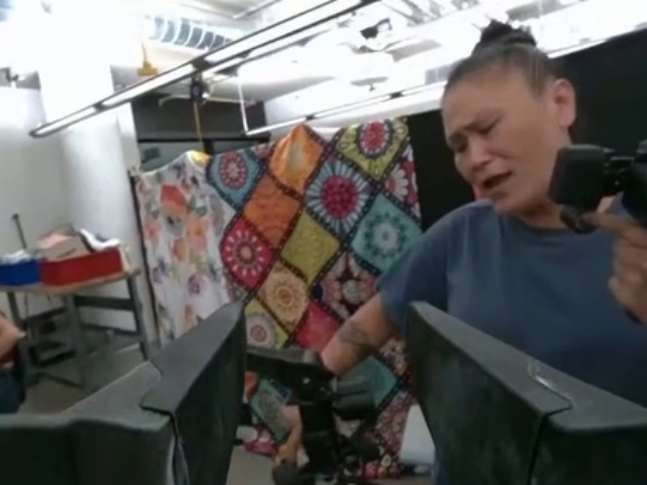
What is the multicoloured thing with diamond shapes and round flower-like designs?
A hanging patchwork-style blanket
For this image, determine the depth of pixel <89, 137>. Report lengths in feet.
11.5 feet.
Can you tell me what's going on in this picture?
A person in a blue T-shirt is holding black devices in a workshop-like room, with colourful fabrics hanging behind them.
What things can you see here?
I can see a person, black handheld devices, two hanging fabrics, a table with red and blue bins, ceiling lights and the black gripper jaws.
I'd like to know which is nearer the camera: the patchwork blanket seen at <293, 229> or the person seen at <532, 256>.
The person.
